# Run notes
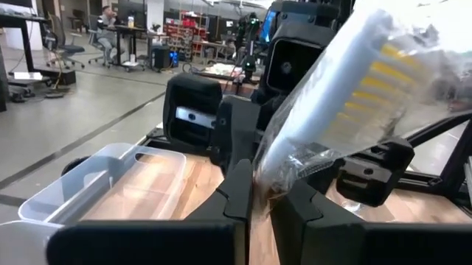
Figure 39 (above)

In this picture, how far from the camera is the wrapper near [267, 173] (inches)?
3.2
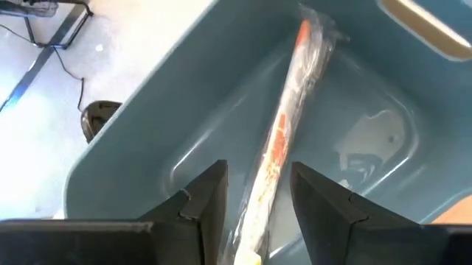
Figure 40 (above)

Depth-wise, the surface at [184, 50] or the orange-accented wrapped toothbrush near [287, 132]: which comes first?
surface at [184, 50]
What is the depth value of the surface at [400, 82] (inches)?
5.6
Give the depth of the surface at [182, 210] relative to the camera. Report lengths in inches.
2.5
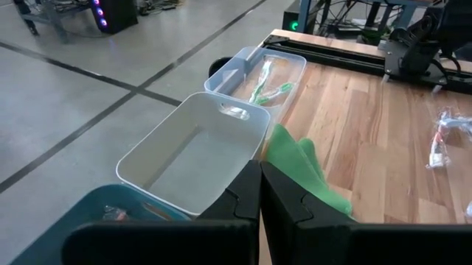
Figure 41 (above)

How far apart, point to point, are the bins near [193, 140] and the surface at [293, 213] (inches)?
14.6
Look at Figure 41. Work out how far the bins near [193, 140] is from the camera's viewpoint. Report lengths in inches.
16.6
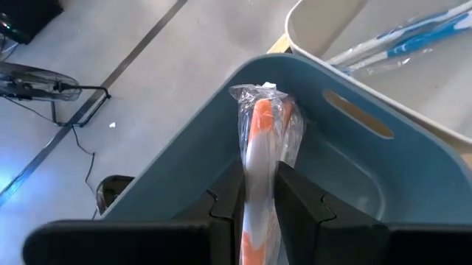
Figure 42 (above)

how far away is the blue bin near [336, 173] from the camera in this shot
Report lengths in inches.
7.4
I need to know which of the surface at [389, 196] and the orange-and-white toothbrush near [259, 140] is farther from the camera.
surface at [389, 196]
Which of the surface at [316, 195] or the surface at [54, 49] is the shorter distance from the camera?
surface at [316, 195]
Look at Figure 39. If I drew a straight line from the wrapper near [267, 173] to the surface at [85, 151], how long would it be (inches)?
101.0
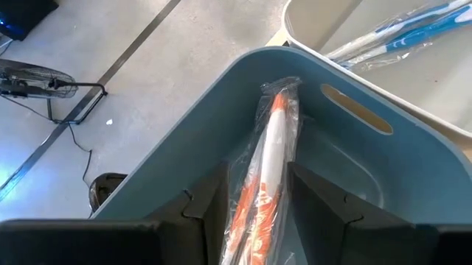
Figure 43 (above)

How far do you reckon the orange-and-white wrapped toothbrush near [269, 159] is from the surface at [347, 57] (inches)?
4.5
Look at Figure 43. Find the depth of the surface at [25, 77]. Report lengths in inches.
47.3
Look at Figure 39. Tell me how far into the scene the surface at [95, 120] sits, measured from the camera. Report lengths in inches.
114.0
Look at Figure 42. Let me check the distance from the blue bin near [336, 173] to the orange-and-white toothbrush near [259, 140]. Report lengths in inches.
4.7
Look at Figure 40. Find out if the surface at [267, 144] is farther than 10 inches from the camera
No.
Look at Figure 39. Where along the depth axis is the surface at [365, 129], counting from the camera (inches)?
2.6
